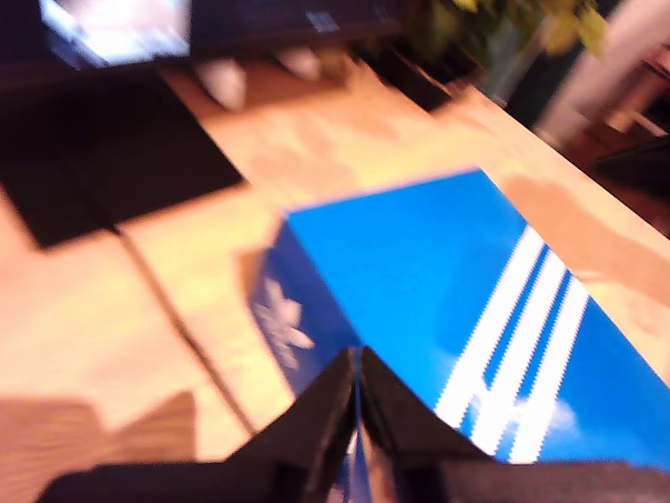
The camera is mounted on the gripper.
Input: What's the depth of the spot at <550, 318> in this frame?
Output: Its depth is about 13.5in.
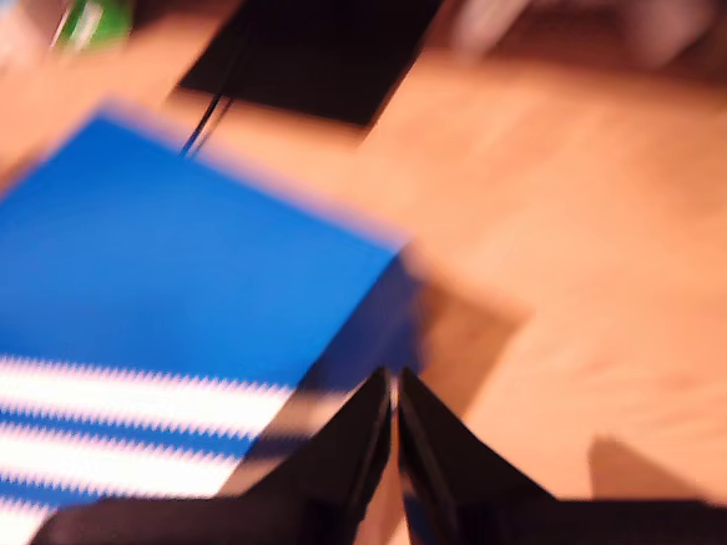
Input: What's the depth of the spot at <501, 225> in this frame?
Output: Its depth is about 13.8in.
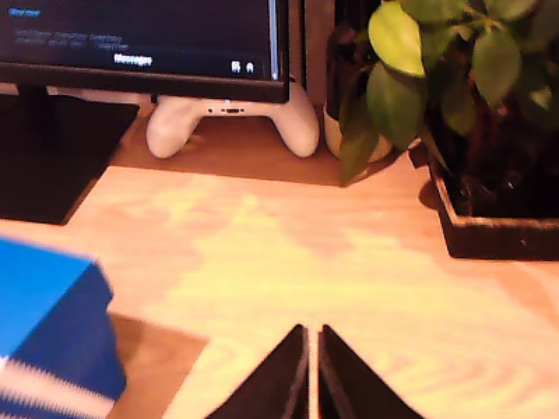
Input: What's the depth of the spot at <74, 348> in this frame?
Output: Its depth is about 13.3in.
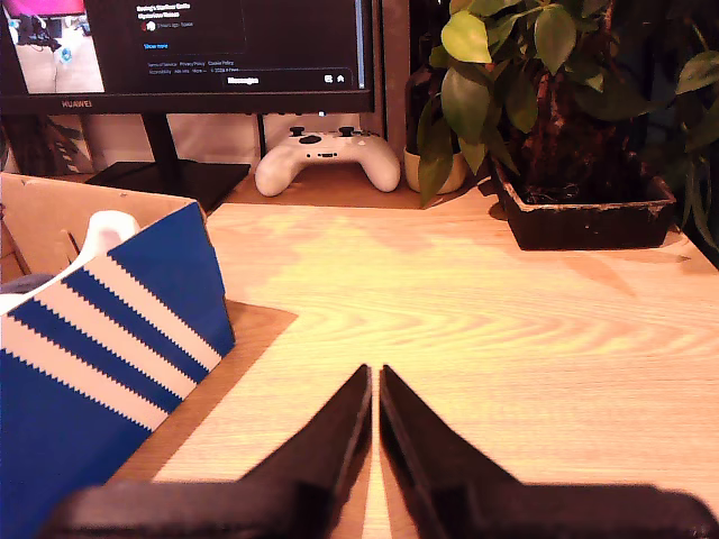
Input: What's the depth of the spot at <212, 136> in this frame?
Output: Its depth is about 24.9in.
